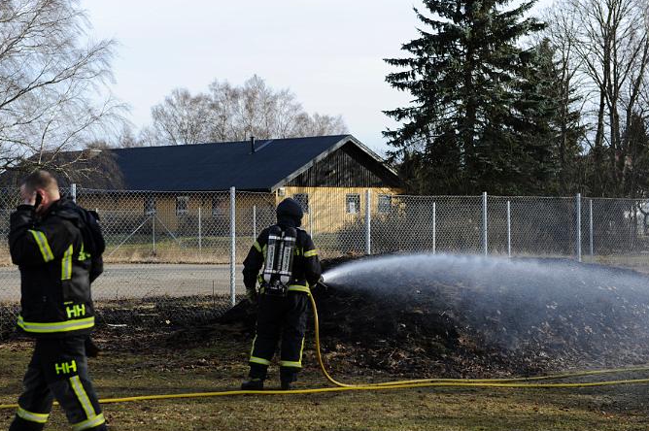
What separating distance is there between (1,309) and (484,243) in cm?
923

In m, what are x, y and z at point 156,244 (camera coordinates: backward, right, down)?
(-25.37, -5.37, 0.92)

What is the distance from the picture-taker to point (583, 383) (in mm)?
7871

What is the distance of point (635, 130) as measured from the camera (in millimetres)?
34254

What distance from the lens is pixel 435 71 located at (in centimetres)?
3114

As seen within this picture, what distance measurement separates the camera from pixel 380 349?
886 centimetres

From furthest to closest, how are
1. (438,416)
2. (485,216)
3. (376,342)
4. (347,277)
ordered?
(485,216) → (347,277) → (376,342) → (438,416)

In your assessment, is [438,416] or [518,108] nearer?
[438,416]

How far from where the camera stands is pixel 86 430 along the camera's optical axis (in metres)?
4.50

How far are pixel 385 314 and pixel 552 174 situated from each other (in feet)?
78.8

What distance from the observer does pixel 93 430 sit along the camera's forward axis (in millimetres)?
4512

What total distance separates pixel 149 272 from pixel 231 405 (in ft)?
44.2

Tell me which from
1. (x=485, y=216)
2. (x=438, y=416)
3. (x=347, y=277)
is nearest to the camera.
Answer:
(x=438, y=416)

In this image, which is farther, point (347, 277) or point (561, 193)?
point (561, 193)

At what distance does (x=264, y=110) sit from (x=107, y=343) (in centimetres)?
7038

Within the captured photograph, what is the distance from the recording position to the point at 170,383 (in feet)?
24.9

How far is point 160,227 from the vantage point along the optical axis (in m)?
33.3

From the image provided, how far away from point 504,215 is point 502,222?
23.6 inches

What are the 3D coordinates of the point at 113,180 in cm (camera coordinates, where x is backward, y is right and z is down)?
(-3501, -934, -157)

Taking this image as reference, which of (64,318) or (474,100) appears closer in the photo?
(64,318)

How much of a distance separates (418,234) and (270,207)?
12842mm

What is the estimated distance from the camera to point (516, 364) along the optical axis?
28.9 feet

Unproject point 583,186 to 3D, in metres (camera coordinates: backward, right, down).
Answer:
(-33.18, 10.69, -1.18)
